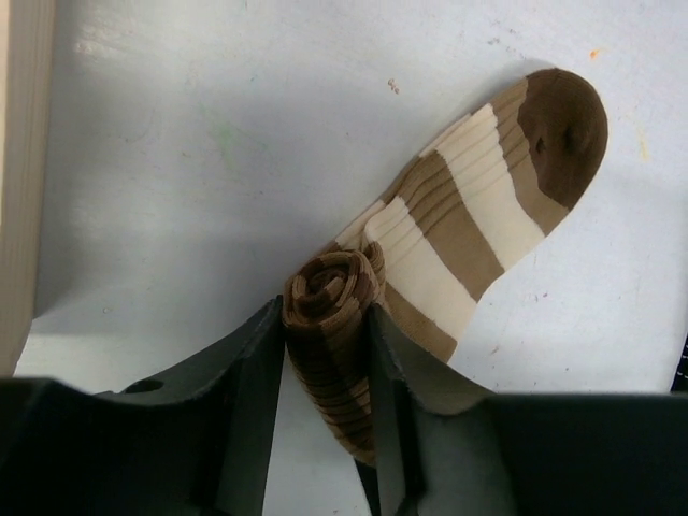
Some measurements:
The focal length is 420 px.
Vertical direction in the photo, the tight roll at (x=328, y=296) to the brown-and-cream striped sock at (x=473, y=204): up.
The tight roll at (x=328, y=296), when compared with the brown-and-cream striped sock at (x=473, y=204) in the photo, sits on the left.
